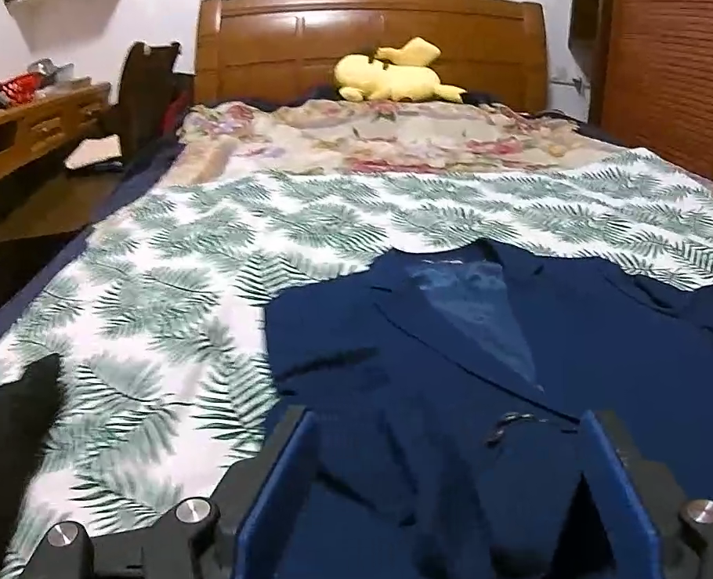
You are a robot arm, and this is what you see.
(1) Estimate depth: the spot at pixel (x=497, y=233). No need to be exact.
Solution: 699 mm
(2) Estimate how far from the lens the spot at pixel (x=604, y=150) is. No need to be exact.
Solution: 1082 mm
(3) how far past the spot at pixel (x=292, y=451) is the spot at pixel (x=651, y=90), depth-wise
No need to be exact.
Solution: 1152 mm
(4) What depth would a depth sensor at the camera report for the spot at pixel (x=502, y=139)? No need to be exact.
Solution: 1365 mm
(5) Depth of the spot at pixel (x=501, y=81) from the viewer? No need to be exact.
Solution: 1785 mm
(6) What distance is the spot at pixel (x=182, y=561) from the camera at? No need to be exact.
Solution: 67 mm
